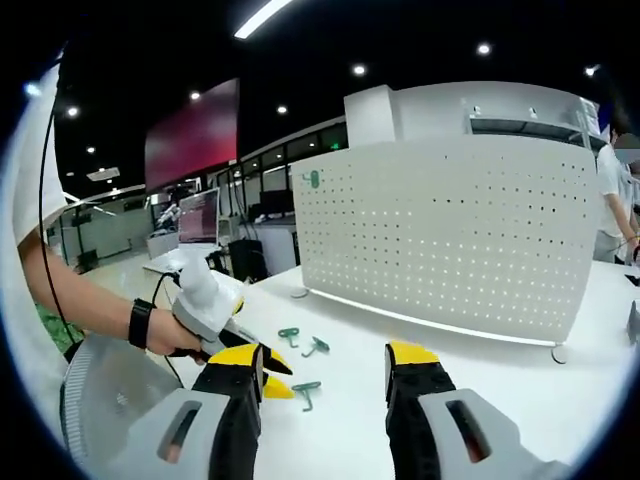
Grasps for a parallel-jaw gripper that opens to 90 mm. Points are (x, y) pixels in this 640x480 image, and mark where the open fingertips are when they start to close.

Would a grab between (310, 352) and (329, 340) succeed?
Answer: Yes

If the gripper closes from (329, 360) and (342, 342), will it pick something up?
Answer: No

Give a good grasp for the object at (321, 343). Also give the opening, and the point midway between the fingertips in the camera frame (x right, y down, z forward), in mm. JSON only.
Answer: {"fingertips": [[312, 353], [329, 340]], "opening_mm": 46, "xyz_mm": [-4, 185, 361]}

